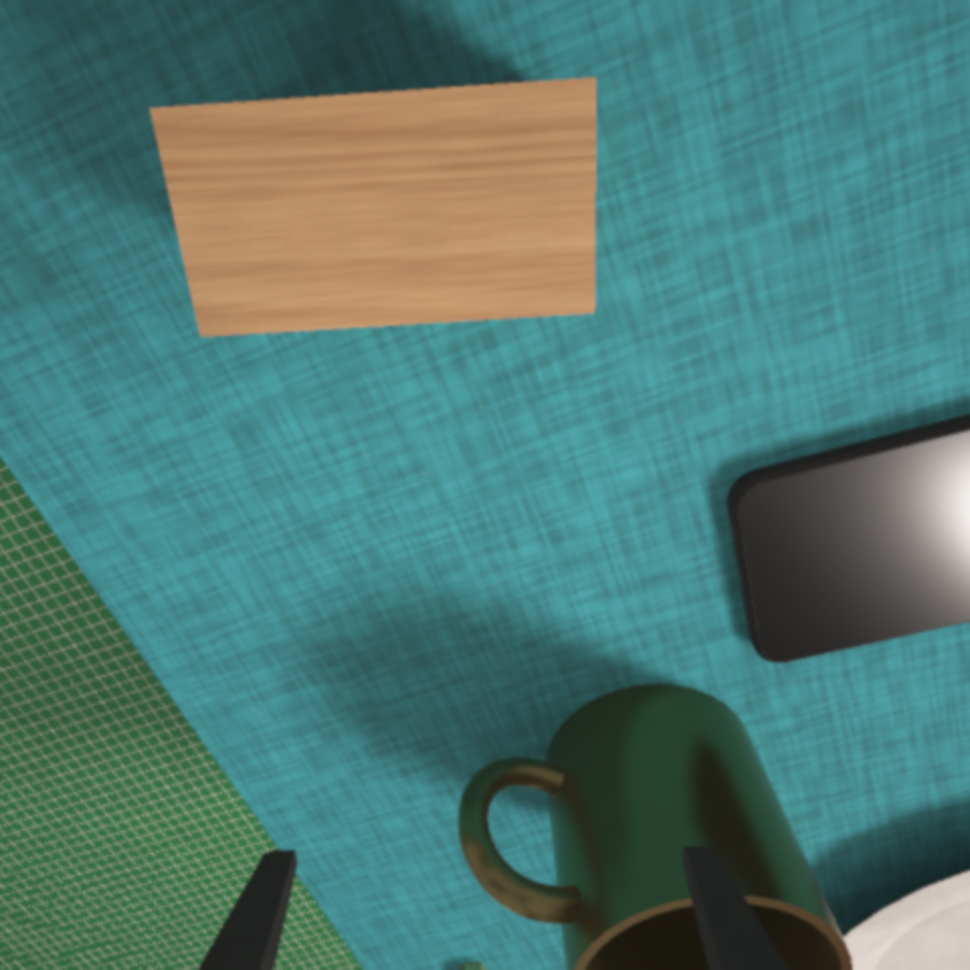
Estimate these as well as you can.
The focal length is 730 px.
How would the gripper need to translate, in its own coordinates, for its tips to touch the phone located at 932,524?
Go 14.2 centimeters right, 1.1 centimeters up and 11.0 centimeters forward.
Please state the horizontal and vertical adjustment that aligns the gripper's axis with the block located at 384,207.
2.0 centimeters left and 10.8 centimeters up, roughly.
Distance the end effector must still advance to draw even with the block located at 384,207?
Something like 5.7 centimeters.
